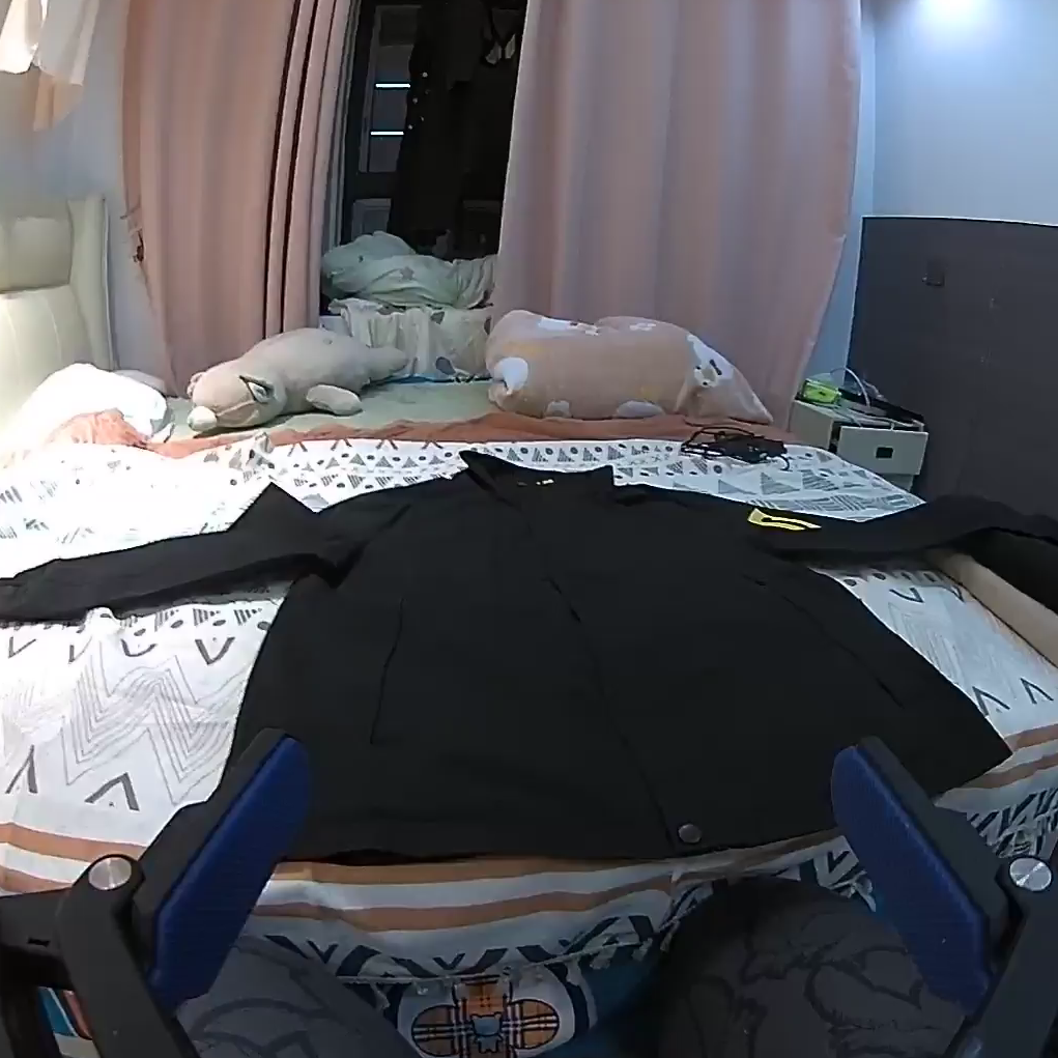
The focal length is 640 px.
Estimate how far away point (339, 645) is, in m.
0.493
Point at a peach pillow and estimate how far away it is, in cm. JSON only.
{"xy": [548, 367], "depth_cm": 133.5}
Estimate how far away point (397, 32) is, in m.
1.745
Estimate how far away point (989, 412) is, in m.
1.545
